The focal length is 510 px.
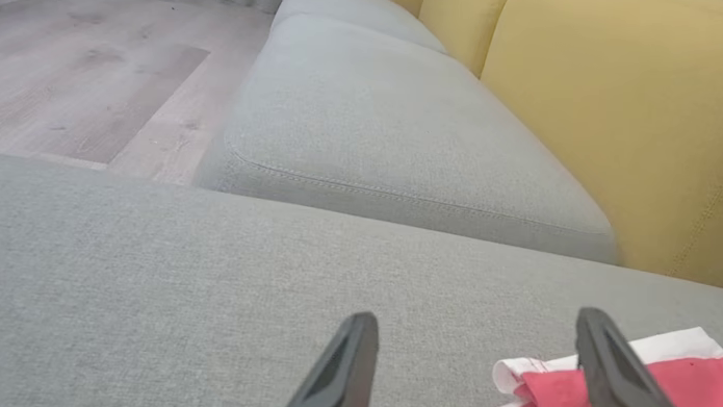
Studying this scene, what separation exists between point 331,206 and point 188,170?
79.2cm

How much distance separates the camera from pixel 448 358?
281 millimetres

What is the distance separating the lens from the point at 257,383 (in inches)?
9.66

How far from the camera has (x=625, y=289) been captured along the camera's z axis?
41.3 centimetres

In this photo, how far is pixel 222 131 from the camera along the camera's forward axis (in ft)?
2.294

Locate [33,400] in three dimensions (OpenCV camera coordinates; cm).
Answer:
(-13.1, 8.0, 22.2)

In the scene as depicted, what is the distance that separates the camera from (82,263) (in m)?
0.312

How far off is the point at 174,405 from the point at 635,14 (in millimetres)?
949

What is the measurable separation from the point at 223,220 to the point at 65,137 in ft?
3.585

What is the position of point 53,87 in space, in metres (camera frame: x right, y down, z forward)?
(-0.807, -0.298, 1.595)

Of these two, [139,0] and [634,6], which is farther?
[139,0]

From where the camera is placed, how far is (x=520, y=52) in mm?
1324

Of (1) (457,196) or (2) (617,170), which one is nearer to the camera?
(1) (457,196)

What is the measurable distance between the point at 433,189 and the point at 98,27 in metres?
2.048

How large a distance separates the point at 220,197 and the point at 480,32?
55.98 inches

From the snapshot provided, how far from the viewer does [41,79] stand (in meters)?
1.625

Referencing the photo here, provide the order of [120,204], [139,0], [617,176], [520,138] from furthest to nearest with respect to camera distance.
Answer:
1. [139,0]
2. [520,138]
3. [617,176]
4. [120,204]

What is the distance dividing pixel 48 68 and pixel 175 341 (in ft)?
5.619

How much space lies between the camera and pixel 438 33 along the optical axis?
2208 mm

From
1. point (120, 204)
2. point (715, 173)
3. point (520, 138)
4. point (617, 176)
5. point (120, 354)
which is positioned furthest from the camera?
point (520, 138)

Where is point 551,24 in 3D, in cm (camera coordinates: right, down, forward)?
(43.5, -41.3, 117.0)

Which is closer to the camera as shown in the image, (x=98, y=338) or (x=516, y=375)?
(x=516, y=375)

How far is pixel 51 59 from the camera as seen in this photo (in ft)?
5.861
